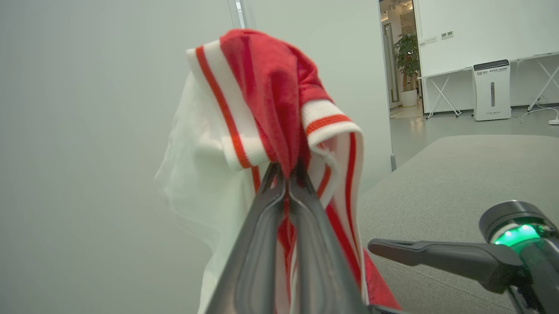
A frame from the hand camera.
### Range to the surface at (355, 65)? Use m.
roughly 1.041 m

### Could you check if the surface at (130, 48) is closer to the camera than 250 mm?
no

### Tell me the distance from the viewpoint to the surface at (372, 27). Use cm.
roughly 112.2 cm

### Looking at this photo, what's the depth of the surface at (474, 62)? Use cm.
roughly 261.3 cm

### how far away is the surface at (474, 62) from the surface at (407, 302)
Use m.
roughly 3.437 m

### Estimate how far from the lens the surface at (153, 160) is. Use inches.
roughly 20.6 in

